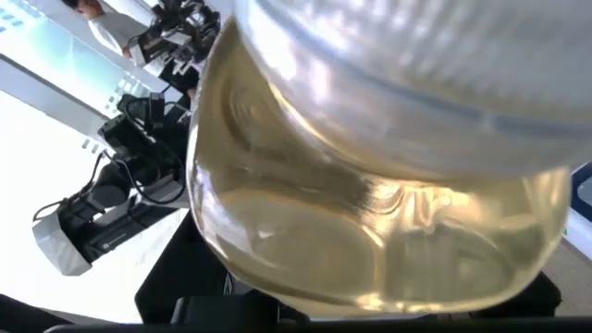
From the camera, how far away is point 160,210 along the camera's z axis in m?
0.685

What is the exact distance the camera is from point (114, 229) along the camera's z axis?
71.5 cm

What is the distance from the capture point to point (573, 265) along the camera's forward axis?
31.2 centimetres

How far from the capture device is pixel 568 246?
1.050 feet

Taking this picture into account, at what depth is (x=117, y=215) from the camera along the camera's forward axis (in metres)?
0.701

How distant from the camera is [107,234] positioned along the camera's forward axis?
0.720 metres

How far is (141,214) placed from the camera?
0.697m

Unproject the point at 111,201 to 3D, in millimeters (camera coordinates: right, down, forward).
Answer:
(-416, 83, 674)

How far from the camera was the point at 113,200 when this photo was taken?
2.211 feet

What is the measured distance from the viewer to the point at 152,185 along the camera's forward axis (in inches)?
25.89
